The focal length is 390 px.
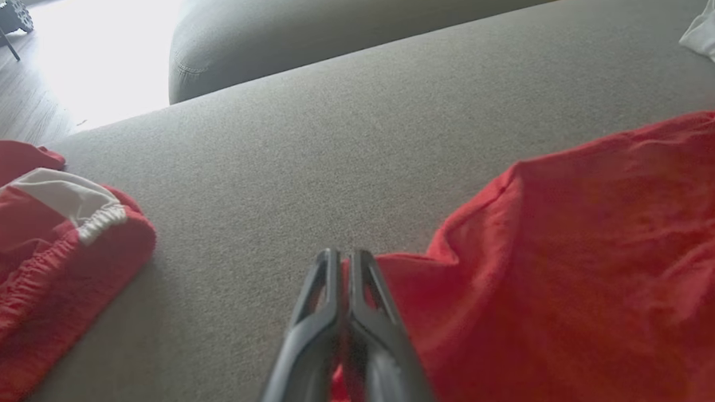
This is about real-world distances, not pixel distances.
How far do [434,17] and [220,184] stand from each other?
444 millimetres

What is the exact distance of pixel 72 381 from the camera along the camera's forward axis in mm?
143

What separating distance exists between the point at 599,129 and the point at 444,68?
0.114 meters

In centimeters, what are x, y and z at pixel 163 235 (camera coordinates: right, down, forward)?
(-9.8, 1.8, 19.3)

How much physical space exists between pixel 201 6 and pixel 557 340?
2.184ft

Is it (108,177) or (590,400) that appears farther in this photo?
(108,177)

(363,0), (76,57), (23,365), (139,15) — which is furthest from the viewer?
(139,15)

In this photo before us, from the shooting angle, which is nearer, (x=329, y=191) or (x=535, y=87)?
(x=329, y=191)

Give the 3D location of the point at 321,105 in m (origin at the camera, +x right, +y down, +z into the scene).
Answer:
(-0.025, -0.065, 0.266)

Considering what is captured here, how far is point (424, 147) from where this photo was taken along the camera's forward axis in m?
0.215

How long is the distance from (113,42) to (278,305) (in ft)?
6.564

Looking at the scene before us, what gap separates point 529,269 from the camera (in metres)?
0.146

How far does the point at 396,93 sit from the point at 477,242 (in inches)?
5.76

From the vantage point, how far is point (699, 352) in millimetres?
122

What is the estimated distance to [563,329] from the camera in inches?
5.16

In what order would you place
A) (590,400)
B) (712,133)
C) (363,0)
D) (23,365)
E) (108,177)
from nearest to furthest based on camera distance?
(590,400) < (23,365) < (712,133) < (108,177) < (363,0)

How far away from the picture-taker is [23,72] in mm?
1567

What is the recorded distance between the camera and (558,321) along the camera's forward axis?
13.3 centimetres

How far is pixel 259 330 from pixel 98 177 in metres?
0.175

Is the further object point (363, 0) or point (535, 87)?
point (363, 0)

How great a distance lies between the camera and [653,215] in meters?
0.158

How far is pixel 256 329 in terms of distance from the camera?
151mm

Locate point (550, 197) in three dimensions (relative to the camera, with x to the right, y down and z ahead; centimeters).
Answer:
(7.9, -0.1, 16.4)
